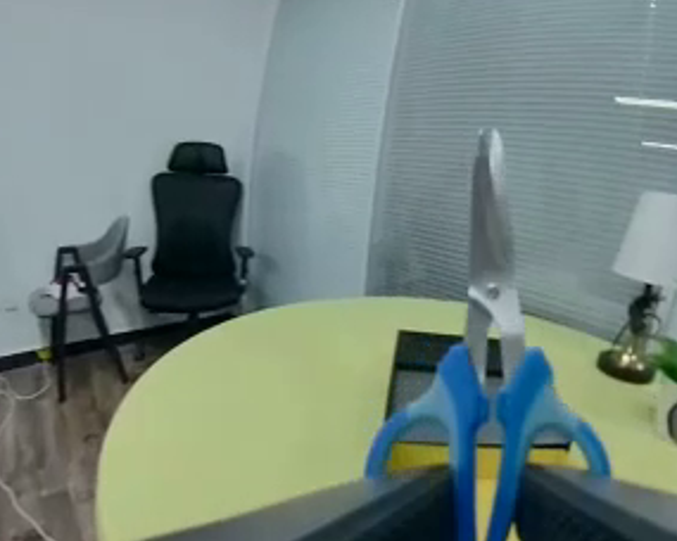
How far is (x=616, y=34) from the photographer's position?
2.187ft

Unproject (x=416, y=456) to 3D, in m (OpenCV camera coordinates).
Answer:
(0.071, 0.194, 0.341)

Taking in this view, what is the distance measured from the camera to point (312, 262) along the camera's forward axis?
1803 mm

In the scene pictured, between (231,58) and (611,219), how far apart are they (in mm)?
2292

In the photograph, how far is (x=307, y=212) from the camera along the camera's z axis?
180.2 cm

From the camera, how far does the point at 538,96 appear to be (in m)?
0.873

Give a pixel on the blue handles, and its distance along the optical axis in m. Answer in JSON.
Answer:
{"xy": [476, 406], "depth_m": 0.093}

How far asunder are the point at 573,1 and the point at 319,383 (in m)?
1.192

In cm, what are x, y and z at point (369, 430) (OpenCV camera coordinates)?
(3.0, 20.3, 43.6)

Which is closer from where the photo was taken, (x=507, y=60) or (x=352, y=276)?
(x=507, y=60)

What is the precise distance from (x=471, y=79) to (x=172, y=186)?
5.664 feet

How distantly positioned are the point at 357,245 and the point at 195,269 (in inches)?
44.13

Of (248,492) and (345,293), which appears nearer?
(248,492)

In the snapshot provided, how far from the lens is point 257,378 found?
0.563 metres

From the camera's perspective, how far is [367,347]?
0.682 m

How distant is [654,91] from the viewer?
609mm

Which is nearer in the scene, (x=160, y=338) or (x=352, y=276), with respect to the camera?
(x=352, y=276)

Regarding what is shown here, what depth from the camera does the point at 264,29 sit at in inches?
85.19
